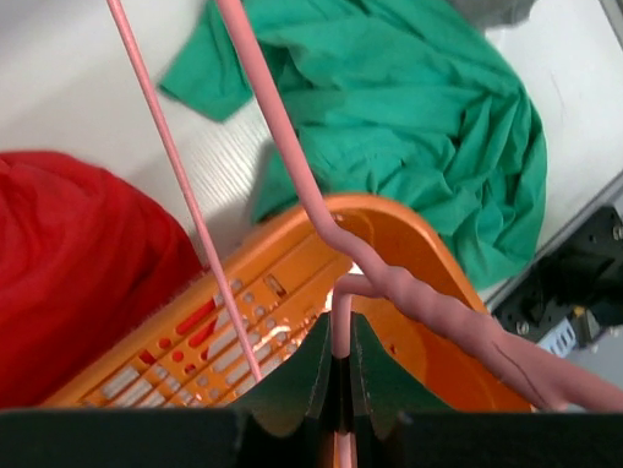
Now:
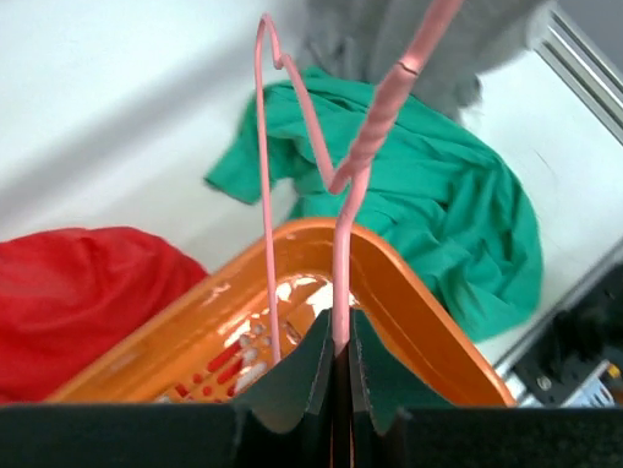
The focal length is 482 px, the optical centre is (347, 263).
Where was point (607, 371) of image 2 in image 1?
[573, 310]
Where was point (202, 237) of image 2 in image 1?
[159, 165]
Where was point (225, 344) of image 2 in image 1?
[199, 306]
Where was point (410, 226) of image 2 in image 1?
[421, 170]
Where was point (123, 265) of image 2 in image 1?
[58, 215]
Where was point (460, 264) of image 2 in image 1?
[471, 216]
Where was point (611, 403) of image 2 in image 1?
[574, 343]
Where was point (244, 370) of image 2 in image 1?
[218, 330]
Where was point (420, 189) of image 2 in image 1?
[434, 122]
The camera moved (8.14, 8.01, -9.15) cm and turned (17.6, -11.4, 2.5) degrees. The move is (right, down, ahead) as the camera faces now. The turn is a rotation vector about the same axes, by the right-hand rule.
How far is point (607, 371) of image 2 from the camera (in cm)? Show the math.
Match in image 1: (573, 310)
Lens distortion: small
Corrected for the turn = (573, 310) rotated by (-17.6, 11.4, -2.5) degrees = (738, 473)
Disparity in x = 738 - 607 = 131 px
Pixels from centre = 738 - 347 = 391 px
Depth = (focal length · move right - pixels from centre · move ahead) / disparity = (482 · 8.14 - 391 · (-9.15)) / 131 = (3923.48 - (-3577.65)) / 131 = 7501.13 / 131 = 57.3 cm
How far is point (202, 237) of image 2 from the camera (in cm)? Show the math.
Match in image 1: (159, 165)
Lens distortion: small
Corrected for the turn = (159, 165) rotated by (-17.6, 11.4, -2.5) degrees = (264, 322)
Disparity in y = 322 - 237 = 85 px
Pixels from centre = 322 - 263 = 59 px
Depth = (focal length · move down - pixels from centre · move ahead) / disparity = (482 · 8.01 - 59 · (-9.15)) / 85 = (3860.82 - (-539.85)) / 85 = 4400.67 / 85 = 51.8 cm
